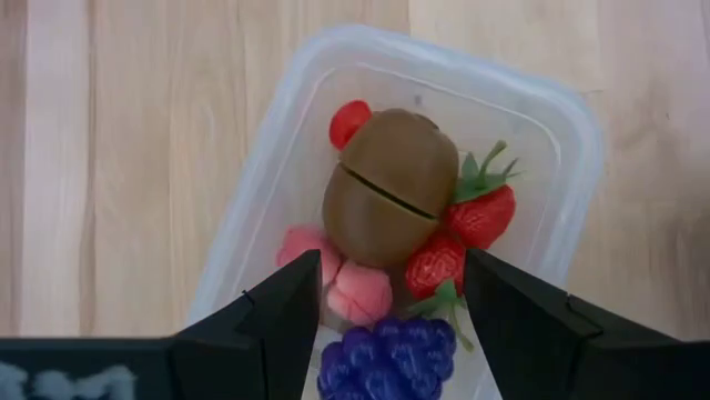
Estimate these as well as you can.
Q: how far are the fingertips from the red strawberry at pixel (435, 265)? (Unit: centimeters) Return JSON.
=> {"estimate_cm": 4.5}
